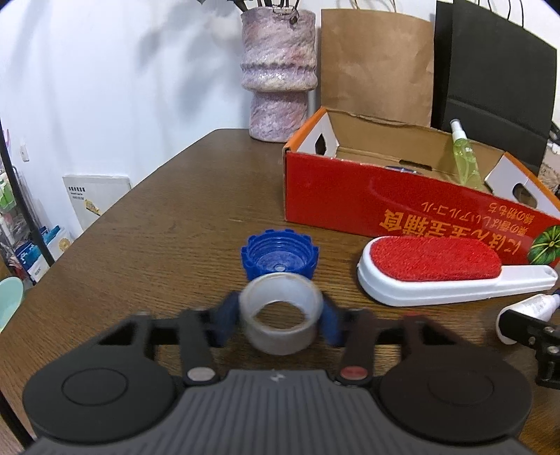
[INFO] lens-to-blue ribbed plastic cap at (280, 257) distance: 187 millimeters
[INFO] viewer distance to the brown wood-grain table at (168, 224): 245 millimeters
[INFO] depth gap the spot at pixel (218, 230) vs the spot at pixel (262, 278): 88 millimeters
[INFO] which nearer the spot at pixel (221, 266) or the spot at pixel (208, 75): the spot at pixel (221, 266)
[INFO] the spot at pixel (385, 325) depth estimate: 92 millimeters
